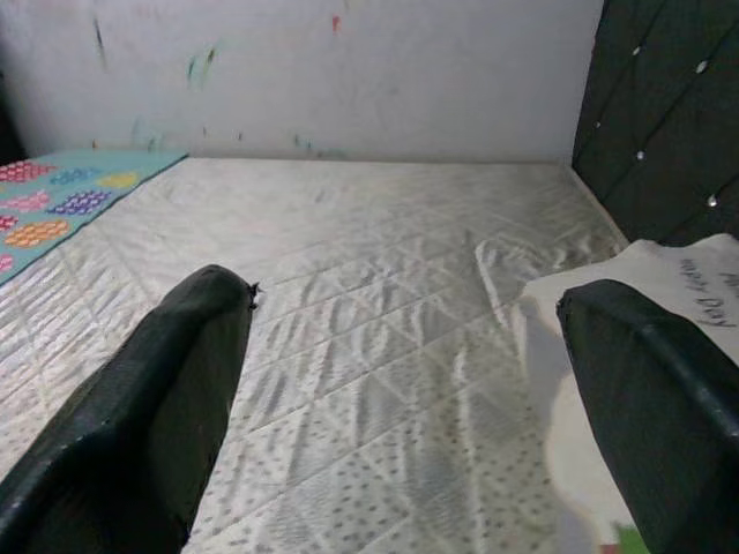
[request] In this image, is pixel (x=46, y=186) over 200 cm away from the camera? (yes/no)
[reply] no
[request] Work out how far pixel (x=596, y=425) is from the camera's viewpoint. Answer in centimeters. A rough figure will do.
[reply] roughly 9 cm
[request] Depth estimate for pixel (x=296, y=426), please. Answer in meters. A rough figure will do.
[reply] roughly 0.60 m
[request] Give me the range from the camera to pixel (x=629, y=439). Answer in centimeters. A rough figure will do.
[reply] roughly 8 cm
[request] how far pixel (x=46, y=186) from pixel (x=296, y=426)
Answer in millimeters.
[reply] roughly 1156 mm
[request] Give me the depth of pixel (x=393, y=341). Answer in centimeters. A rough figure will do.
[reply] roughly 74 cm
